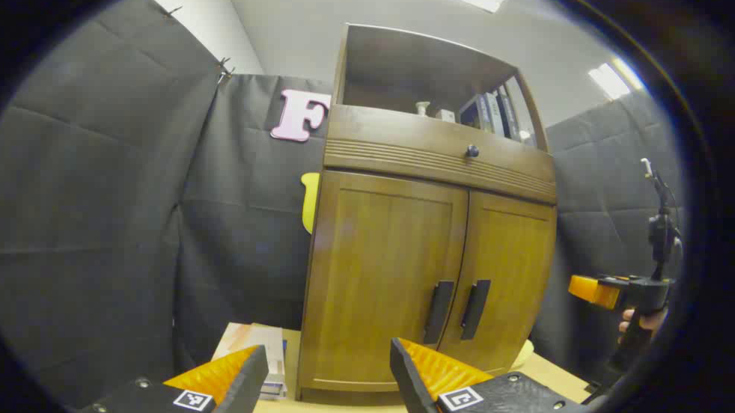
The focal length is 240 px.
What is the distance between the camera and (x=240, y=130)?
36.64 inches

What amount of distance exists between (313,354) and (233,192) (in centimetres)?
77.8

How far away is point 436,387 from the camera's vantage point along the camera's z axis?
0.079m

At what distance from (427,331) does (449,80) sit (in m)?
0.933

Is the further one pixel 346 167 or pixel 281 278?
pixel 281 278

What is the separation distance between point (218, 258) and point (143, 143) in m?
0.608

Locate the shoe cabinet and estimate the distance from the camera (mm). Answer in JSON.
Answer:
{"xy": [424, 254], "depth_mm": 440}

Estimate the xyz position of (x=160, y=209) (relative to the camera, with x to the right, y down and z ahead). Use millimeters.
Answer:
(-746, -10, 631)

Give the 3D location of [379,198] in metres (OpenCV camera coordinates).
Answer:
(0.022, -0.017, 0.438)

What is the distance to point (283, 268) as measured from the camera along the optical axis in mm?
885

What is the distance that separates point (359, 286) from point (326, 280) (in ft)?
0.207

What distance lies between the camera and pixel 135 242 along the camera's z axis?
1.640 feet

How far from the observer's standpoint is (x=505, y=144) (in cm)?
49.2

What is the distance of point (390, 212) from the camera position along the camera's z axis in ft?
1.439

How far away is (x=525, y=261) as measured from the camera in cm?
47.5

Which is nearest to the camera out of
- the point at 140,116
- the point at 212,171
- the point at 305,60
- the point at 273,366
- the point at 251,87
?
the point at 273,366

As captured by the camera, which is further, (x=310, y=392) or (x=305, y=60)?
(x=305, y=60)

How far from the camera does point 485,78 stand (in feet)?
2.332
